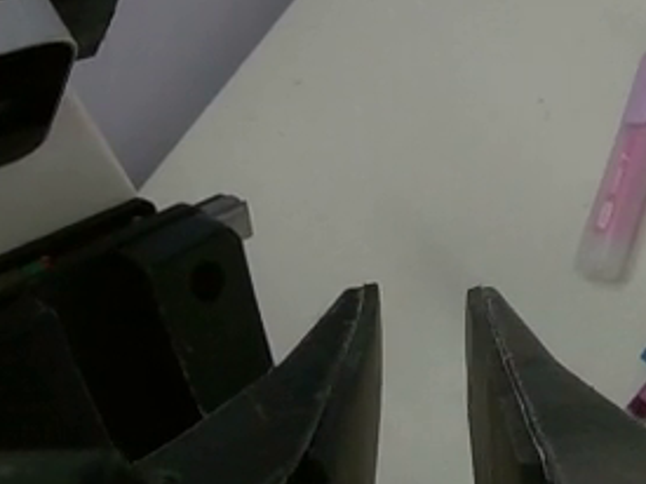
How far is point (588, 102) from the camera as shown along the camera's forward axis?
465mm

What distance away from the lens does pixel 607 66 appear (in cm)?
46.4

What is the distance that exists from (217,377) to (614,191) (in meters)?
0.284

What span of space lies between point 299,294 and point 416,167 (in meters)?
0.105

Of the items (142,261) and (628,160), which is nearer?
(142,261)

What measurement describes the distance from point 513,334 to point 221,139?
60.2 cm

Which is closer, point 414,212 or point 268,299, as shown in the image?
point 414,212

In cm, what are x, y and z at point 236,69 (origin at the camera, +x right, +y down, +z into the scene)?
(-7.2, -14.5, 77.7)

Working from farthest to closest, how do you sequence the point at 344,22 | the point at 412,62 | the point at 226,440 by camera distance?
the point at 344,22 → the point at 412,62 → the point at 226,440

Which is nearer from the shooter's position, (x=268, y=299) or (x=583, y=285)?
(x=583, y=285)

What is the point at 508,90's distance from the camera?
50.8cm

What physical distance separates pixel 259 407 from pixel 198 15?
2.214ft

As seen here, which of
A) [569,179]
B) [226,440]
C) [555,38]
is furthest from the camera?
[555,38]

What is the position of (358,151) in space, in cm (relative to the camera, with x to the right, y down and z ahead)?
(2.3, -5.7, 58.1)

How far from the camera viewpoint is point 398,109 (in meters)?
0.571

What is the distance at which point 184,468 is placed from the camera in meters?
0.082

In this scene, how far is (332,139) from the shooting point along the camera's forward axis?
0.604 m

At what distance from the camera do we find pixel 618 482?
0.231 feet

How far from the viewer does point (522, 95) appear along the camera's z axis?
49.9 cm

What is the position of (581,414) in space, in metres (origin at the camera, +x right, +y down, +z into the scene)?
(0.025, 0.016, 0.088)

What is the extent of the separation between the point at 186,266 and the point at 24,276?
1.12 inches

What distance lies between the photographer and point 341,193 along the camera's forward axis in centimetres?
57.6

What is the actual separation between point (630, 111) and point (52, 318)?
13.01 inches
